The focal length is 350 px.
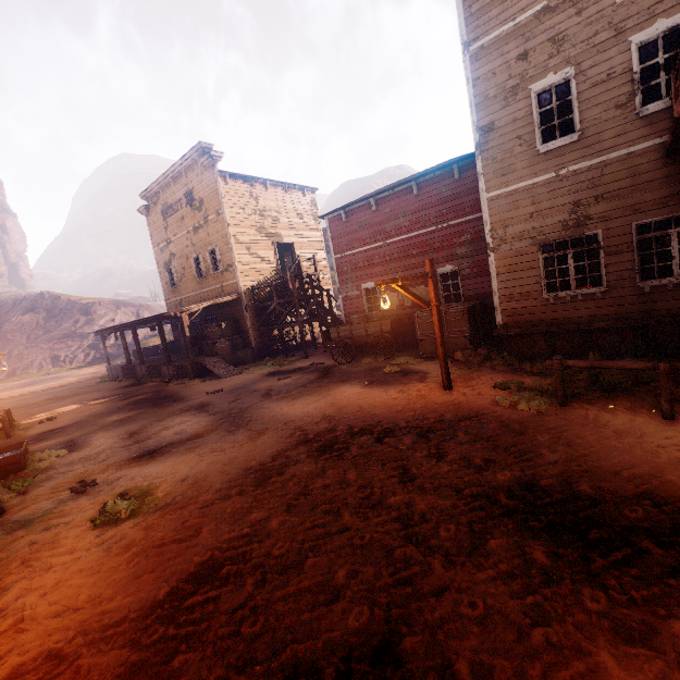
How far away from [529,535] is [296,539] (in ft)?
8.66

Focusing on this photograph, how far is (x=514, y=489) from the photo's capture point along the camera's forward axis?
14.9ft

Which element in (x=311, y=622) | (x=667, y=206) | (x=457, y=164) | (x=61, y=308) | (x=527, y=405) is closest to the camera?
(x=311, y=622)

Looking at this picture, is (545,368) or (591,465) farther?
(545,368)

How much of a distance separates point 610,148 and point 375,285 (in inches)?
257

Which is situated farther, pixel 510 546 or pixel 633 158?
pixel 633 158

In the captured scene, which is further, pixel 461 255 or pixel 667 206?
pixel 461 255

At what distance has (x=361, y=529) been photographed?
14.0 ft

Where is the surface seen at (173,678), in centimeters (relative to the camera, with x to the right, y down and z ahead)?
(-137, 277, 286)

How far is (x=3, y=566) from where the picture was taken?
15.8ft

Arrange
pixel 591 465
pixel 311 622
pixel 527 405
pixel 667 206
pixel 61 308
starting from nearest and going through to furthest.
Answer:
1. pixel 311 622
2. pixel 591 465
3. pixel 527 405
4. pixel 667 206
5. pixel 61 308

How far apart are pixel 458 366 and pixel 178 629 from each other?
32.5ft

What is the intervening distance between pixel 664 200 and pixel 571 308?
2980 mm

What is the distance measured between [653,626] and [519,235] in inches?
368

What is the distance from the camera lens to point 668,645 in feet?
8.08

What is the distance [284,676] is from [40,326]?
220ft

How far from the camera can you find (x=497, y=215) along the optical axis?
33.3 ft

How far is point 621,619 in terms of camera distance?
2693 mm

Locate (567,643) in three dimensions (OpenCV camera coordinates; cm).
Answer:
(169, 225, 259)

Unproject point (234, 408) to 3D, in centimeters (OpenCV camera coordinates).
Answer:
(-337, 218, 1111)

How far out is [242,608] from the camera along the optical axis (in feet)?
11.2

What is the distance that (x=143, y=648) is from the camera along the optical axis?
317 cm

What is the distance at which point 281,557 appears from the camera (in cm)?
403
